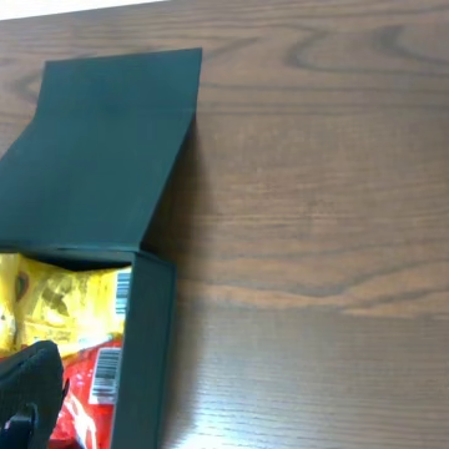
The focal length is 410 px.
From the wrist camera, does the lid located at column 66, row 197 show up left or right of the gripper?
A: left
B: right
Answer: A
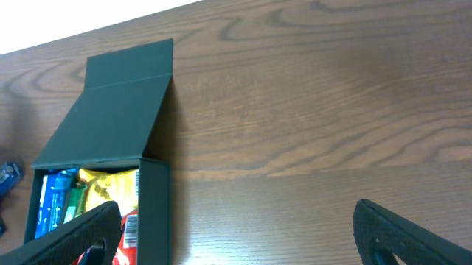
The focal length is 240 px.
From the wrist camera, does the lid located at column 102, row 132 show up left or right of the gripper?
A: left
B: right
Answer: A
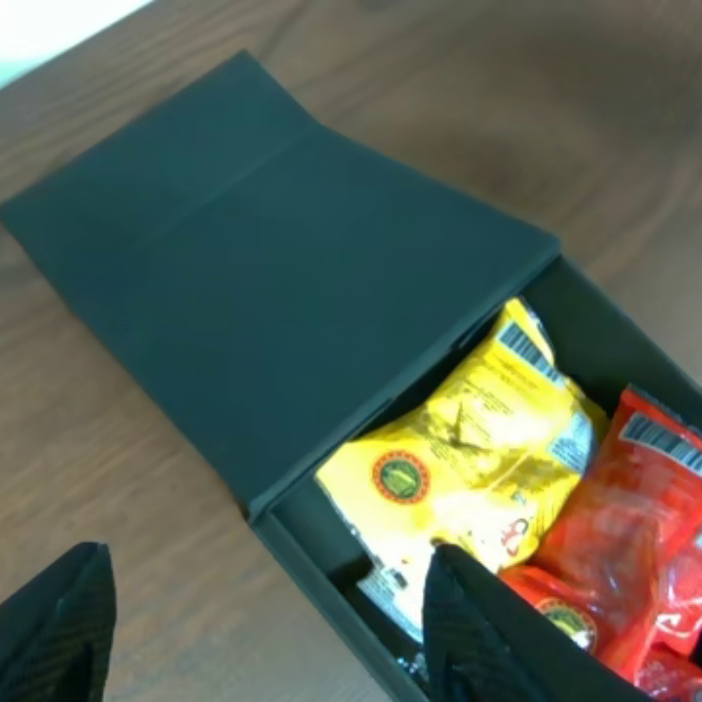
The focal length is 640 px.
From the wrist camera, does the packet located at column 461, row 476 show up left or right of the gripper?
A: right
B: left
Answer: A
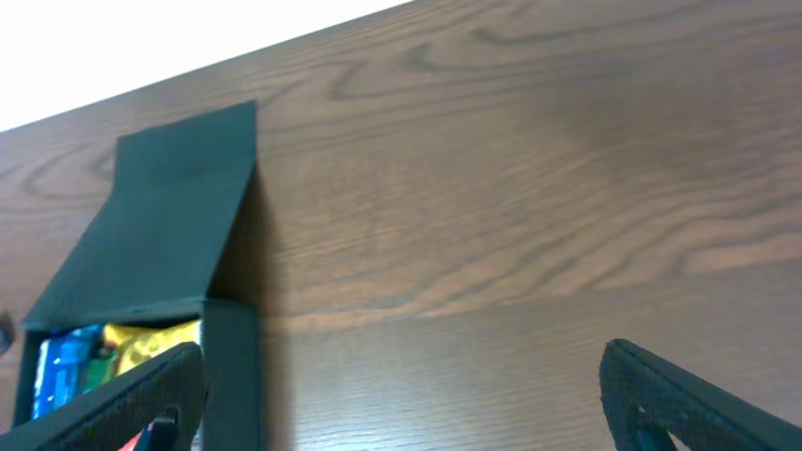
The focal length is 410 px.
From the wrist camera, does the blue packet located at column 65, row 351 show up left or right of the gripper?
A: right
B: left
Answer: B
